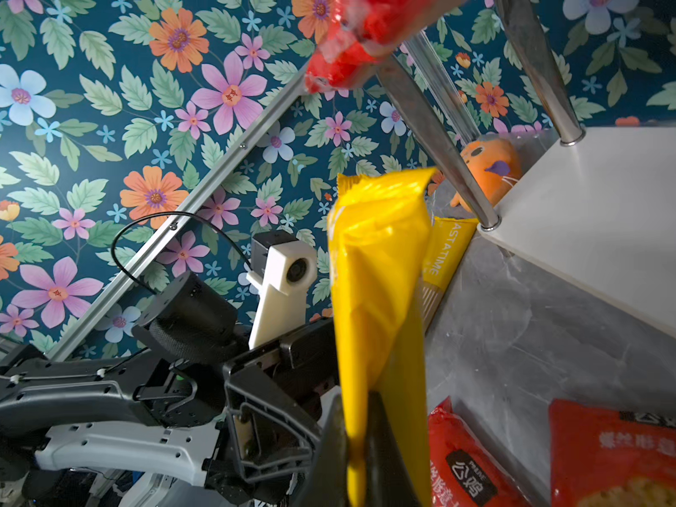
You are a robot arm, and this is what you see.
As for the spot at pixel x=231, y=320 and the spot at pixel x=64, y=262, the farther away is the spot at pixel x=64, y=262.
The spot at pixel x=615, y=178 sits 31 centimeters from the camera.
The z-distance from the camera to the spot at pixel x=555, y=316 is 33 centimeters.
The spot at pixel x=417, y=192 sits 8 centimeters from the camera.
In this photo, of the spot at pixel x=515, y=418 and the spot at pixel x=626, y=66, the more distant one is the spot at pixel x=626, y=66.
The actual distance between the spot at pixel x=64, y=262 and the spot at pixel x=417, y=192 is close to 76 centimeters.
